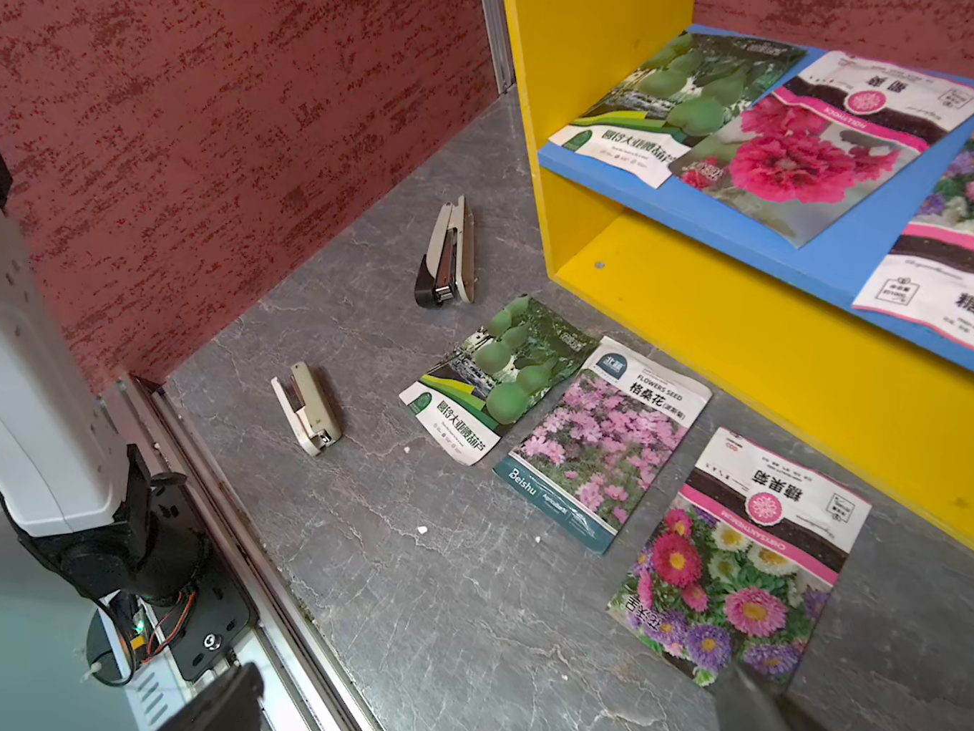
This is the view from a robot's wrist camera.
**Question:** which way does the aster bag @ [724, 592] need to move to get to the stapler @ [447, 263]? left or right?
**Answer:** left

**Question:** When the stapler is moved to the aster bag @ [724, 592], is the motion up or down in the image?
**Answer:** down

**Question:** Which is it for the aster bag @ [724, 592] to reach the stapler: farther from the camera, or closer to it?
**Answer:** farther

